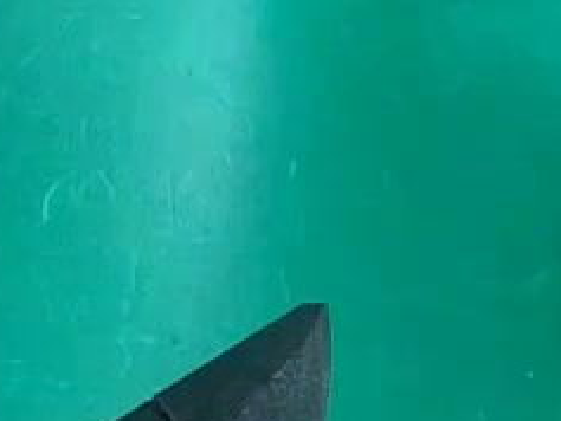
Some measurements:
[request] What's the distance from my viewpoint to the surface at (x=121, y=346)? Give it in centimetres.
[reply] Approx. 33 centimetres
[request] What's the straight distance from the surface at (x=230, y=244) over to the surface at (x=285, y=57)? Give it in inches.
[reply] Approx. 5 inches
